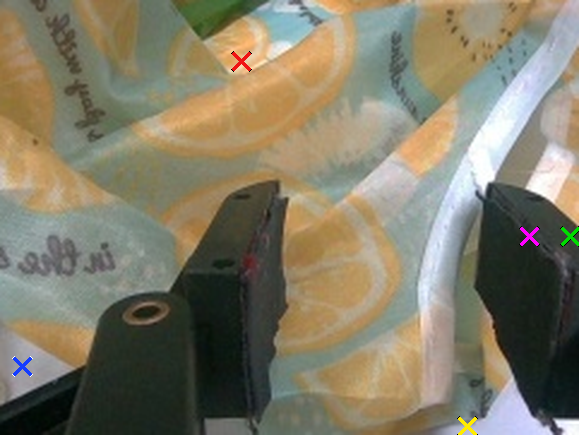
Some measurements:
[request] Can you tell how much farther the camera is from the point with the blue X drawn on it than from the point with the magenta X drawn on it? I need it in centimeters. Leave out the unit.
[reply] 4
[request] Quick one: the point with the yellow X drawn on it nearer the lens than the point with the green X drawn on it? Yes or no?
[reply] No.
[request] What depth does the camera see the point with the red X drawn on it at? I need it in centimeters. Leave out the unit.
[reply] 18
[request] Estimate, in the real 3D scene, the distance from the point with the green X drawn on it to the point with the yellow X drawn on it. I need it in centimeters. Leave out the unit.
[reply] 5
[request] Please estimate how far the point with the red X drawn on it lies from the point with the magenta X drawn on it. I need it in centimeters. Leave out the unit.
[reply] 13
